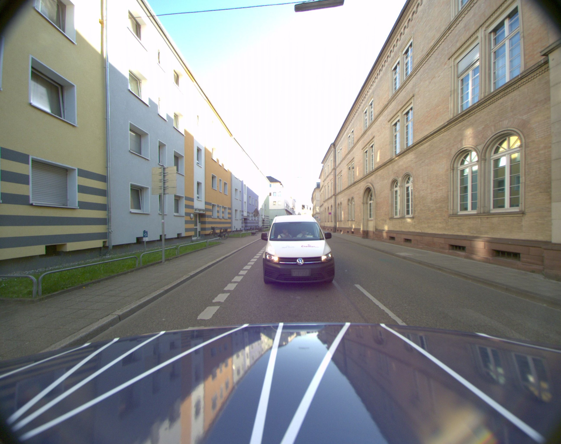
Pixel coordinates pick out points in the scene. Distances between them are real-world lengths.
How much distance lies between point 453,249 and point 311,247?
7684 millimetres

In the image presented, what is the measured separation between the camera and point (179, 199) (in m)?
13.4

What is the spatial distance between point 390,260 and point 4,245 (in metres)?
12.8

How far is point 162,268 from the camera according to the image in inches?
277

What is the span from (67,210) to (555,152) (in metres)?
14.2

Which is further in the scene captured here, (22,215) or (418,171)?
(418,171)

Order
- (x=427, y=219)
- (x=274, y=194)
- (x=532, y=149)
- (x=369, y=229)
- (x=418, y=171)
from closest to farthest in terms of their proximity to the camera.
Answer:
(x=532, y=149)
(x=427, y=219)
(x=418, y=171)
(x=369, y=229)
(x=274, y=194)

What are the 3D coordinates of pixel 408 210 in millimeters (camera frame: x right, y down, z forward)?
(8039, -876, 12487)

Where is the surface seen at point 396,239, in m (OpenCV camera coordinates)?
(7.67, 1.04, 13.13)

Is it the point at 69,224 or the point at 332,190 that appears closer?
the point at 69,224

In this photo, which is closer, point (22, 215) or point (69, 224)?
point (22, 215)

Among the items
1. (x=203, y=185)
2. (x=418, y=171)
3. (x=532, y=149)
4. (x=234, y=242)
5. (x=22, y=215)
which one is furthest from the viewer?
(x=203, y=185)

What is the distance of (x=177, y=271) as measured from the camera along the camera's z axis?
667 cm

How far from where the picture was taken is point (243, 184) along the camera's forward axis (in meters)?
28.8

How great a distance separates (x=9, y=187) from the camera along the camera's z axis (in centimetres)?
502

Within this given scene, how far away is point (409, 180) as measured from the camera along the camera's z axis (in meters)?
12.4

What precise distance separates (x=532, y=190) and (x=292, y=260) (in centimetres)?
745

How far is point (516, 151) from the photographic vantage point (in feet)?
20.9

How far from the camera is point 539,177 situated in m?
5.58

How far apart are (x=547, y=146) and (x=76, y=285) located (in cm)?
1271

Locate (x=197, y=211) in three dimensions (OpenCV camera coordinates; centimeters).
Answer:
(-661, -99, 1549)

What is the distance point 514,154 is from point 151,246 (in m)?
15.5

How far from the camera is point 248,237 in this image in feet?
68.2
